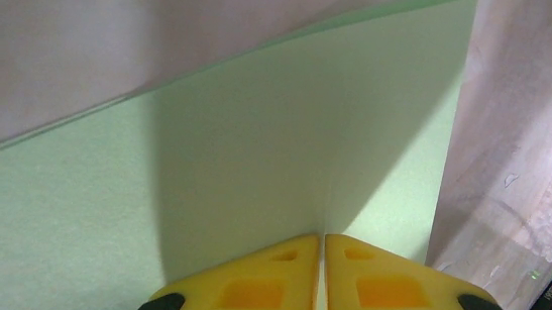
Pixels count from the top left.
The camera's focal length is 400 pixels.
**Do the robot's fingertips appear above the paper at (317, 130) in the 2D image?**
No.

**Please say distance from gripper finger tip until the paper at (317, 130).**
1.3 inches.

